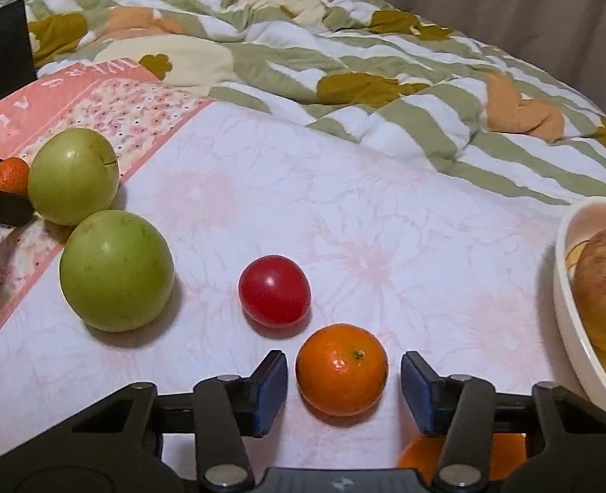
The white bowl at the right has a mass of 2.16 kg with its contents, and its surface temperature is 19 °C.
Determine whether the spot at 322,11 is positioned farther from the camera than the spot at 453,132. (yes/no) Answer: yes
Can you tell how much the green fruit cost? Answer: No, I can't tell the price of the green fruit from a picture.
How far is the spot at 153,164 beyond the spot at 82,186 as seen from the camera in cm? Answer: The gap is 6.0cm.
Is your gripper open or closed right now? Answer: Open
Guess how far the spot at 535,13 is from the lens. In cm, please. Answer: About 94.9cm.
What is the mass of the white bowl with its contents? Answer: 2.16 kg
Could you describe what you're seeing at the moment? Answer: My black gripper is over a pale floral cloth holding green, red and orange fruits, with a white bowl at the right edge and a striped, patterned blanket behind.
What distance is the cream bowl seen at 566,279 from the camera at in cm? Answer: It's about 17.3cm away.
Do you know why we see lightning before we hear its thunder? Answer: Light travels through air far faster than sound does, so the flash reaches us first.
